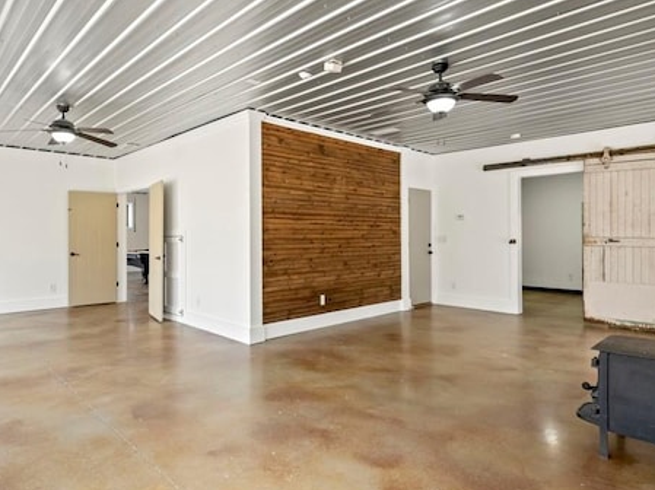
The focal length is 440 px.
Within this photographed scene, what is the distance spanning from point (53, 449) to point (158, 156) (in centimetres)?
527

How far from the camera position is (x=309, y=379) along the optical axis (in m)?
4.11

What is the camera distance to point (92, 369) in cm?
428

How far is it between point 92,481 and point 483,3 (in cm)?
377

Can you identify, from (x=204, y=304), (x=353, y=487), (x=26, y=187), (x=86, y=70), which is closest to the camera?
(x=353, y=487)

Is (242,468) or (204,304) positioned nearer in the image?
(242,468)

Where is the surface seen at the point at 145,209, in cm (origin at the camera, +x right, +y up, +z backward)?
(-578, 114, -1361)

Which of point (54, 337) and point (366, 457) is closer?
point (366, 457)

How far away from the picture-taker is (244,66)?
156 inches

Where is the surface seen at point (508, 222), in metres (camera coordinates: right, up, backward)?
(3.03, 0.40, -7.69)

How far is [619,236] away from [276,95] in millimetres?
5248

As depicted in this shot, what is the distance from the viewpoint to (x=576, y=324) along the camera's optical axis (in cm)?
672

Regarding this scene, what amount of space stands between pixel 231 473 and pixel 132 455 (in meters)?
0.66

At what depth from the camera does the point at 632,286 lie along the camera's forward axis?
649cm

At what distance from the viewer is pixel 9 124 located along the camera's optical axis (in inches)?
228

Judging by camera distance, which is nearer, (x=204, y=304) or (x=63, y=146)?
(x=204, y=304)

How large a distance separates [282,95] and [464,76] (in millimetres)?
1903

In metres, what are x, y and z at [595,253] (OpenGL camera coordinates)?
(3.93, -0.10, -6.80)

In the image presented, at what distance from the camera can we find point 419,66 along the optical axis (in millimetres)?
4097

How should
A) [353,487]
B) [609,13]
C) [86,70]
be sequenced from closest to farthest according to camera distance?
[353,487]
[609,13]
[86,70]

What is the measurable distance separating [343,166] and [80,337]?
4.29m

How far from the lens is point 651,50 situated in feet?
12.6

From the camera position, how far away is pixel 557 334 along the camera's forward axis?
6.05 m
